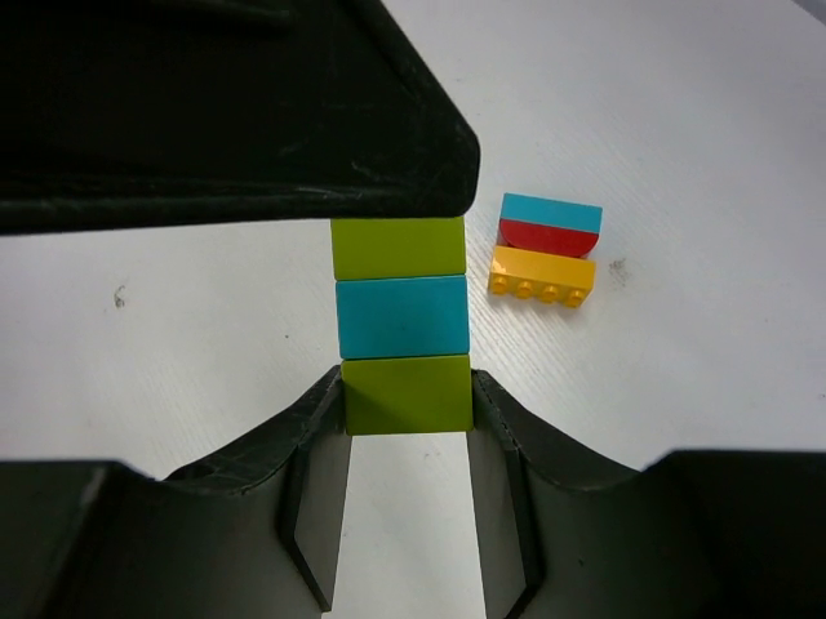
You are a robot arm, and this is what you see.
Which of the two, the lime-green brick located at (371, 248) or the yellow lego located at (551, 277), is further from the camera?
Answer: The yellow lego
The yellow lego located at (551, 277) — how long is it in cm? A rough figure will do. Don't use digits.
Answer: Six centimetres
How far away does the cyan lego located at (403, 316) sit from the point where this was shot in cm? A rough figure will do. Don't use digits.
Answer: Twelve centimetres
